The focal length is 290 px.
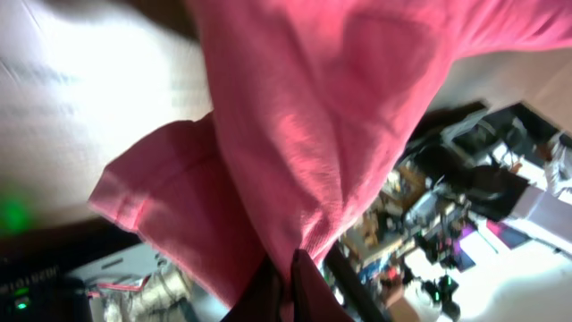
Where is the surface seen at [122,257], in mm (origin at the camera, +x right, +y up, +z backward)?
(-137, -79, -238)

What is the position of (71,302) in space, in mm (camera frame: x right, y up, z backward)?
(-164, -106, -216)

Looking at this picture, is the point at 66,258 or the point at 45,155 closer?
the point at 45,155

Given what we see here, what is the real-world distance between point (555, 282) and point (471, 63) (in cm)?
261.9

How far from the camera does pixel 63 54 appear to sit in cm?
13.1

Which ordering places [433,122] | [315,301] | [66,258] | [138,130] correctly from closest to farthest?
1. [315,301]
2. [138,130]
3. [66,258]
4. [433,122]

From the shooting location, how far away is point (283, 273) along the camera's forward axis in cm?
8.1

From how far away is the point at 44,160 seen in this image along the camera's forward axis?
0.542 feet

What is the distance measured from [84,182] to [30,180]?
28mm

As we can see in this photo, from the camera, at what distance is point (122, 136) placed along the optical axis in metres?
0.18

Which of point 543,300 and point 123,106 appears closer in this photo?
point 123,106

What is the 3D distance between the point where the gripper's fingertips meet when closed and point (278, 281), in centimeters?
1.9

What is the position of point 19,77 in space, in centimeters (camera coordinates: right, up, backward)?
(-12.1, 3.8, -12.9)

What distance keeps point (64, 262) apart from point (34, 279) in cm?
1.9

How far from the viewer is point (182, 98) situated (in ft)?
0.61

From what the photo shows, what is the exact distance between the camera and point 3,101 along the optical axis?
133 mm

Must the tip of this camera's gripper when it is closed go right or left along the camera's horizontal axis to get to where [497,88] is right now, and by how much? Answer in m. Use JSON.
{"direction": "right", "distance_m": 0.394}

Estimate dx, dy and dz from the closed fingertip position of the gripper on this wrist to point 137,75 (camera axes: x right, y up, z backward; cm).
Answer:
(-8.1, 8.1, -6.2)

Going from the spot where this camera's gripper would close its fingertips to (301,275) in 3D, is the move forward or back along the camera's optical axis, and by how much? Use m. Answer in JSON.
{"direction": "back", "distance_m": 0.023}

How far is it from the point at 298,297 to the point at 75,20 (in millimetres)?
144

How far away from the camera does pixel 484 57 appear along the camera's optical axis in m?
0.40

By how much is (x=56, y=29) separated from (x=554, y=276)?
299.4 centimetres

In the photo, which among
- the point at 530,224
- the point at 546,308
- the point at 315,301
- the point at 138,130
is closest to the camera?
the point at 315,301

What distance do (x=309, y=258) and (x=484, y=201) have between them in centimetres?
39.6

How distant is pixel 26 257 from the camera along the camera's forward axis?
21.5 cm

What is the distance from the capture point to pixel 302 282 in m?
0.07

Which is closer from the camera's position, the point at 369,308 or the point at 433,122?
the point at 369,308
